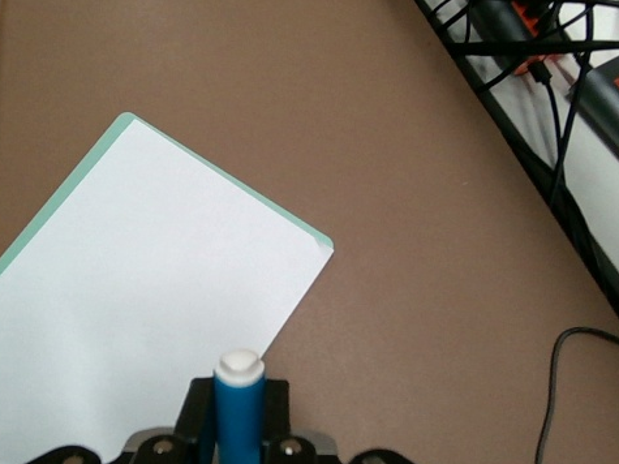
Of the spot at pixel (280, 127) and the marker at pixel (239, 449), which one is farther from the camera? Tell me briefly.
The spot at pixel (280, 127).

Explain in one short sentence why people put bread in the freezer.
Freezing bread slows mould and staling, so it keeps for longer.

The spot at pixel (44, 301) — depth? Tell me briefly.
Roughly 38.6 cm.

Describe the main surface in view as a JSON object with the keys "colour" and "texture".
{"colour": "brown", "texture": "smooth"}

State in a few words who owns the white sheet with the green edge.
Can't tell from the photo.

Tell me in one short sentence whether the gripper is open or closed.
The gripper is closed around a blue cylinder with a white end.

